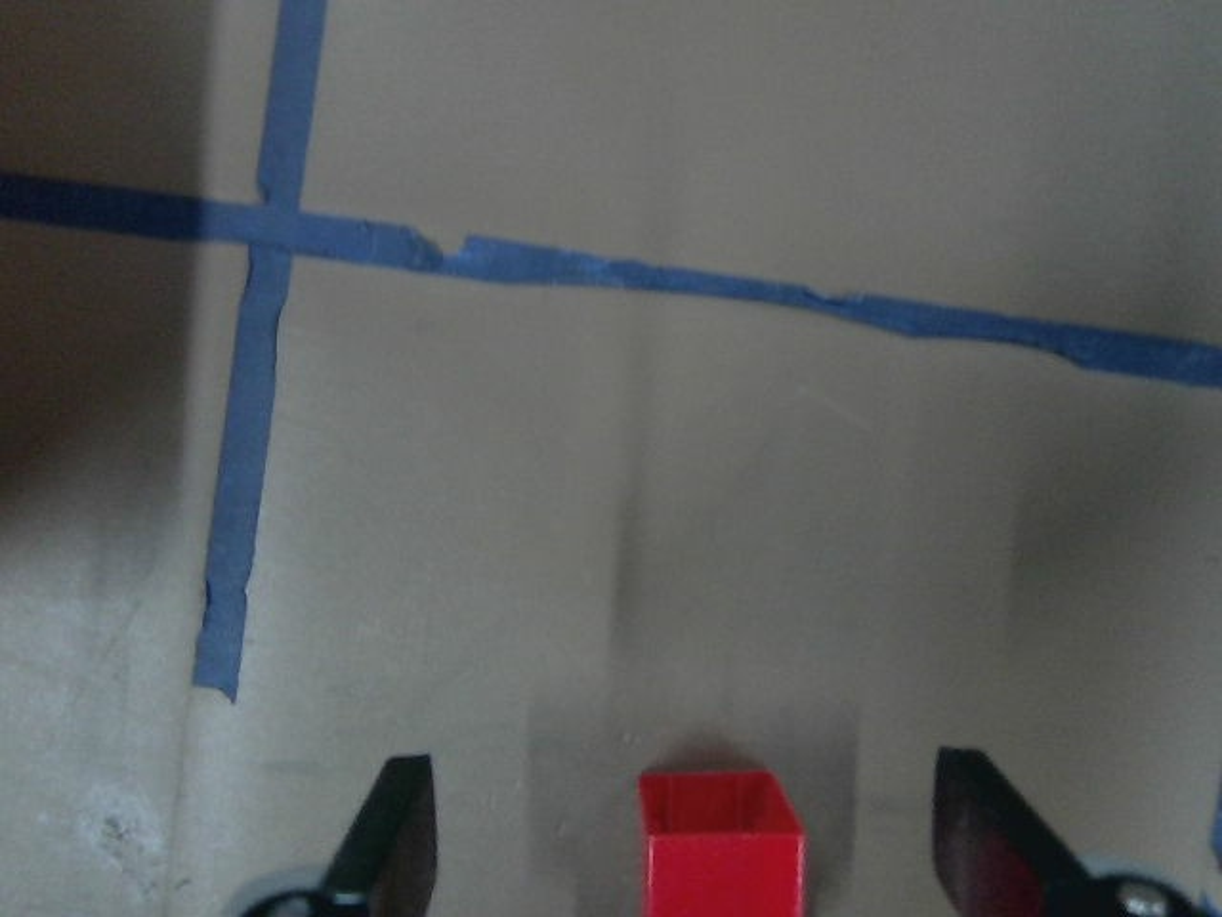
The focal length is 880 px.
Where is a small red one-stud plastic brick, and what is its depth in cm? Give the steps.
Location: (722, 831)
Edges: (646, 844), (804, 844)
Apparent size = 804 - 646 = 158 px
Actual size ~ 3.1 cm
Depth = focal length * actual size / apparent size = 880 * 3.1 / 158 = 17.3 cm
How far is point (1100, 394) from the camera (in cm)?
20.2
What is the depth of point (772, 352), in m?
0.199
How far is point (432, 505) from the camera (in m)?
0.198
